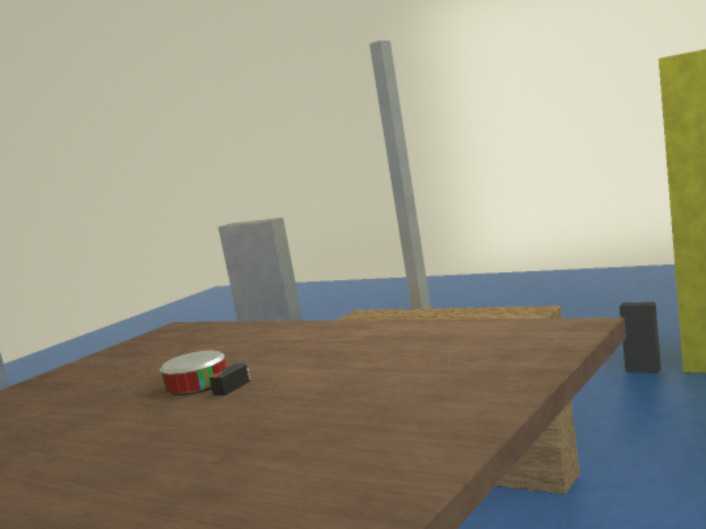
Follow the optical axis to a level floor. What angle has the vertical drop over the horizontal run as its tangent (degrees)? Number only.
9
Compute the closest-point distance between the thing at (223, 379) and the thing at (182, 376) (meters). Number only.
0.015
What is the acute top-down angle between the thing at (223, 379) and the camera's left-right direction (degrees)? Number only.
59
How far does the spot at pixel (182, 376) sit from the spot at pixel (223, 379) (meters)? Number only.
0.060
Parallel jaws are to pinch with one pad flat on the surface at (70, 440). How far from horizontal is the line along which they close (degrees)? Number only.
90
